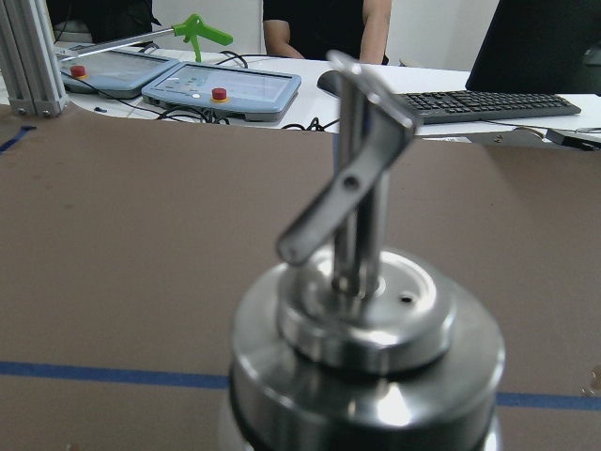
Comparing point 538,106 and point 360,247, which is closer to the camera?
point 360,247

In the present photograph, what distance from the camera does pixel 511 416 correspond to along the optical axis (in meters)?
0.28

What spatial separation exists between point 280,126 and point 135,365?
2.053 feet

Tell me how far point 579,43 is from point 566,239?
39.2cm

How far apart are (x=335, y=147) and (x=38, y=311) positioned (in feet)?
1.26

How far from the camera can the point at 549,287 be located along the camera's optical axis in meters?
0.39

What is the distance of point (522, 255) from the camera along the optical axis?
422mm

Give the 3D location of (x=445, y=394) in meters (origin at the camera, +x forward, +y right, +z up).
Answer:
(0.147, 0.049, -0.058)

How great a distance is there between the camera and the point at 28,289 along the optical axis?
0.34 metres

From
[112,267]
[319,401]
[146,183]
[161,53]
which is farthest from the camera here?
[161,53]

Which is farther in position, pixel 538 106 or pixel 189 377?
pixel 538 106

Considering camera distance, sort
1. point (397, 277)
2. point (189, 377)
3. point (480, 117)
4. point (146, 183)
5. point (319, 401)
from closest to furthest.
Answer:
1. point (319, 401)
2. point (397, 277)
3. point (189, 377)
4. point (146, 183)
5. point (480, 117)

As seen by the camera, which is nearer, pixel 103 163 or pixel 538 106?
pixel 103 163

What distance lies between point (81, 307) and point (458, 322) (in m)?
0.28

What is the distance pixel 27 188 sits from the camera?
0.45 metres

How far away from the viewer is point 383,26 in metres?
1.33

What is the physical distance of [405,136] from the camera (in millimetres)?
137

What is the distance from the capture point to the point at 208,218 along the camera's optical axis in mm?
434

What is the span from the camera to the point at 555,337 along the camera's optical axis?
1.117ft

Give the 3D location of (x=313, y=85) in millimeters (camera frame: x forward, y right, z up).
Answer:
(1051, 28, 337)

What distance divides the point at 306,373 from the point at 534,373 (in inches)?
9.34

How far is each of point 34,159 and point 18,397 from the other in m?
0.32

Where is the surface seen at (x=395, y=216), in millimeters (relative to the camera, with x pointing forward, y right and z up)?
(459, 99, 8)
